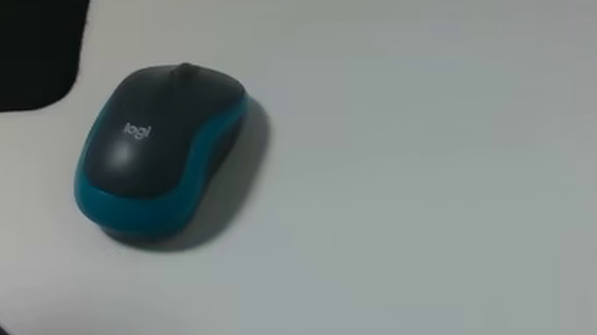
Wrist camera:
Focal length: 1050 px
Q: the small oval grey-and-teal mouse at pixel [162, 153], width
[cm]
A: Approximately 5.5 centimetres.
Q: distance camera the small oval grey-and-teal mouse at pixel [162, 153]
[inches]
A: Approximately 16.9 inches.
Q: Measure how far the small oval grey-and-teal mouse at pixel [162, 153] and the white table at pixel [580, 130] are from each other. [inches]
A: Approximately 7.2 inches.
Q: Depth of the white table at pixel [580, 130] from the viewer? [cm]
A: Approximately 46.6 centimetres.
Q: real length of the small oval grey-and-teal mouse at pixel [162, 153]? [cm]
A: Approximately 8.4 centimetres.
